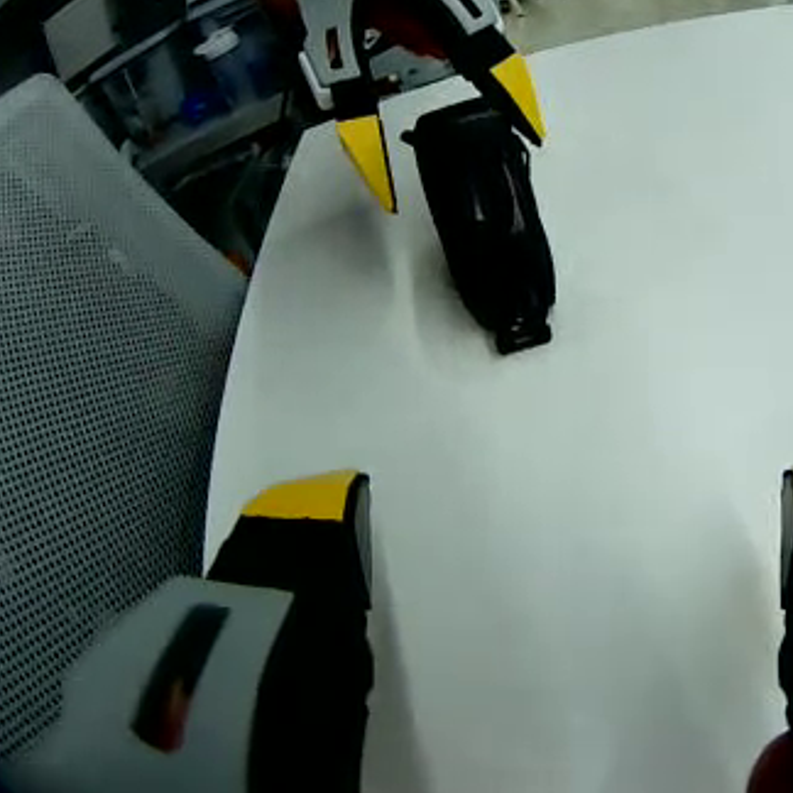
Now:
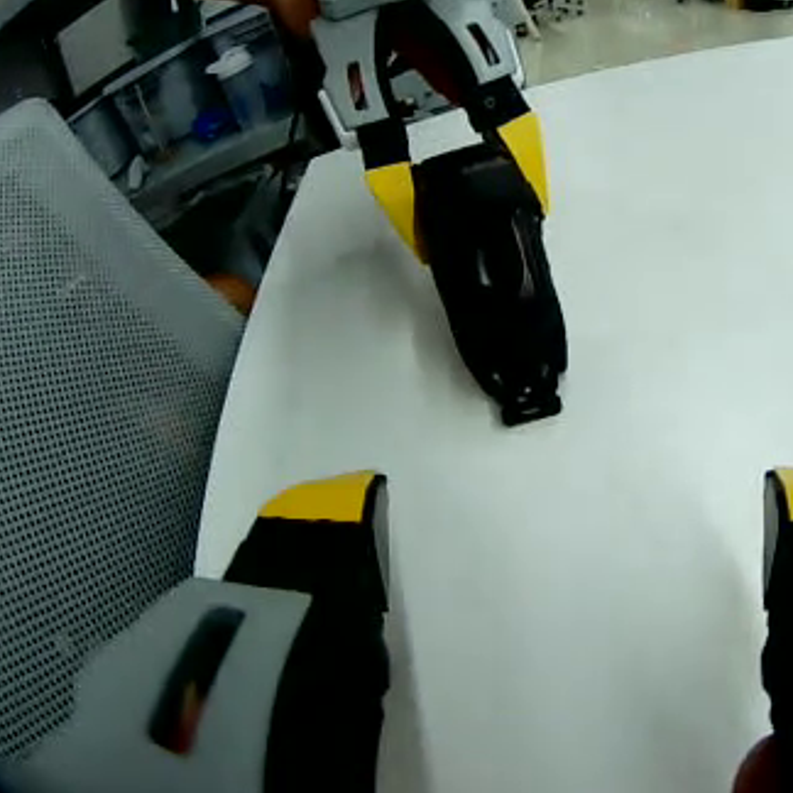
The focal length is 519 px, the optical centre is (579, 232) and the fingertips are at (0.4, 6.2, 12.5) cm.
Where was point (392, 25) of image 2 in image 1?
out of view
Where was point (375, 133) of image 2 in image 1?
[348, 89]
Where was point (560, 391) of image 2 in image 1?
[549, 320]
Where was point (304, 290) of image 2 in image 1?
[303, 249]
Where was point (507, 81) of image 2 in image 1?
[491, 31]
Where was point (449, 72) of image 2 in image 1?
[432, 29]
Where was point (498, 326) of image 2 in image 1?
[491, 261]
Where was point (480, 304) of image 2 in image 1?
[475, 239]
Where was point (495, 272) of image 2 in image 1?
[488, 209]
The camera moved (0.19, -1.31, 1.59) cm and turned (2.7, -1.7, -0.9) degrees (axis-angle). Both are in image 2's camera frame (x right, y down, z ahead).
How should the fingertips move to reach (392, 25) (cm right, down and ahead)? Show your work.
In image 1: out of view, so can't triangulate
Depth by eye ≈ 23.5 cm
Right of the camera ≈ -9.4 cm
Down from the camera ≈ -10.4 cm
Offset = (right, down, depth) − fingertips = (-9.4, -10.4, 23.5) − (0.4, 6.2, 12.5) = (-9.8, -16.6, 11.0) cm
Is that point where the fingertips would close? no
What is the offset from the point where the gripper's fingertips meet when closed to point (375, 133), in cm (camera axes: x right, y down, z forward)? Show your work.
In image 1: (348, 89)
Lens distortion: too large to triangulate
Depth by eye ≈ 21.9 cm
Right of the camera ≈ -9.2 cm
Down from the camera ≈ -4.5 cm
Offset = (right, down, depth) − fingertips = (-9.2, -4.5, 21.9) − (0.4, 6.2, 12.5) = (-9.6, -10.7, 9.4) cm
Is that point where the fingertips would close? no
